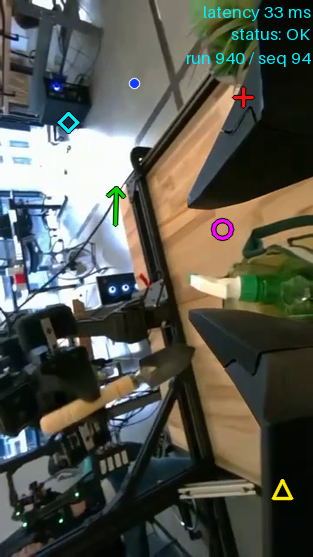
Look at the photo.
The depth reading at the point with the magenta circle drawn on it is 53.7 cm.
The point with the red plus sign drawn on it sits 6.6 cm from the camera.
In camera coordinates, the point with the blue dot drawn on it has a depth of 230.4 cm.
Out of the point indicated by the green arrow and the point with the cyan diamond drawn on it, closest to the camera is the point indicated by the green arrow.
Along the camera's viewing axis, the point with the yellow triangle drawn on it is 3.3 cm out.
